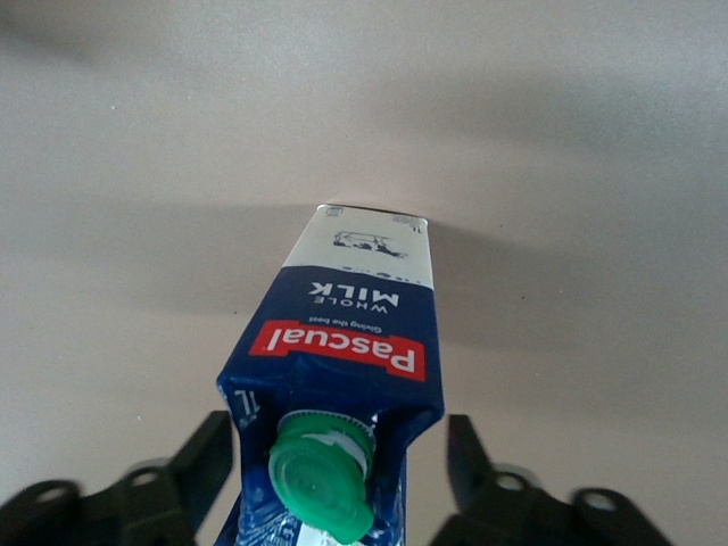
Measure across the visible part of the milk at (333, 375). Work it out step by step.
Physical span ≈ 6.7 cm
Endpoints: (220, 374), (440, 377)
Span in the image = √((440 − 220)² + (377 − 374)²) = 220 px
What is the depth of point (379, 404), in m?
0.13
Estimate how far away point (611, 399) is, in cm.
34.7
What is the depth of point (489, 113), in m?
0.27
